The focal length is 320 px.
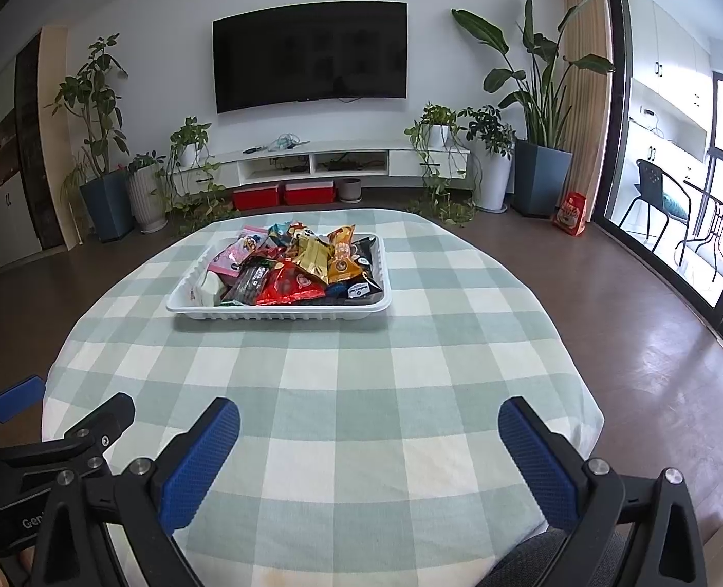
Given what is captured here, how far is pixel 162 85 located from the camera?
1609 millimetres

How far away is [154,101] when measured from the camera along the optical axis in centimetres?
166.2

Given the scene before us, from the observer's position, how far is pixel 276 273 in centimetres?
35.4

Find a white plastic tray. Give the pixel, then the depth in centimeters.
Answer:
(284, 315), 34.5 centimeters

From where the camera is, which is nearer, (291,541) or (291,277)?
(291,541)

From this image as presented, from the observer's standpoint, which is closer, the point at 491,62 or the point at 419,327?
the point at 419,327

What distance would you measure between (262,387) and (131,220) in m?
2.554

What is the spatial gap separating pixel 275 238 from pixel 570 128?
248.6 cm

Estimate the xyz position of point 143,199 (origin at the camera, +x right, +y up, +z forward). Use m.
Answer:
(-1.563, 0.693, 1.792)

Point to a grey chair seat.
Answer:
[536,570]

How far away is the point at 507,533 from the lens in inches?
5.95

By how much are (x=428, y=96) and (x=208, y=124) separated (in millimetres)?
1573

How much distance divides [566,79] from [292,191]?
2.285 meters

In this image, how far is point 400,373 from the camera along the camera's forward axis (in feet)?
0.940

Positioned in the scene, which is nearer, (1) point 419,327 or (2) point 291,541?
(2) point 291,541

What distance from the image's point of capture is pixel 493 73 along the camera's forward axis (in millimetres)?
1406

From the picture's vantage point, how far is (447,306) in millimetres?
372

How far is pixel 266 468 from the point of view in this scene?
0.672 feet

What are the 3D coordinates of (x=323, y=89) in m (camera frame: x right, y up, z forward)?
(-0.263, 1.408, 1.821)

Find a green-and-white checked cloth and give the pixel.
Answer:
(326, 364)
